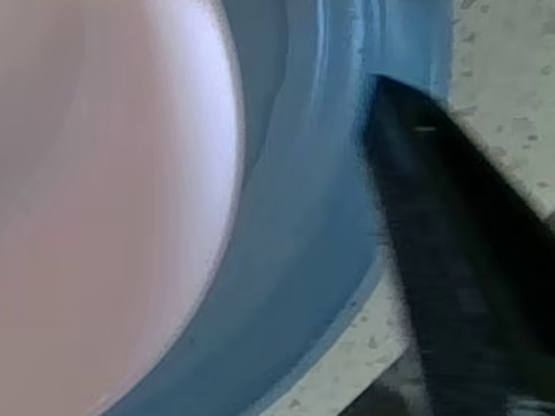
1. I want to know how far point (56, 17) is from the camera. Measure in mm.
155 millimetres or so.
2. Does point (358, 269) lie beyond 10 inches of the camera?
Nope.
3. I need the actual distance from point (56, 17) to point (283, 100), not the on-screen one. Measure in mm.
Around 47 millimetres.
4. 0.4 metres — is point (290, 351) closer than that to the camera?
Yep.
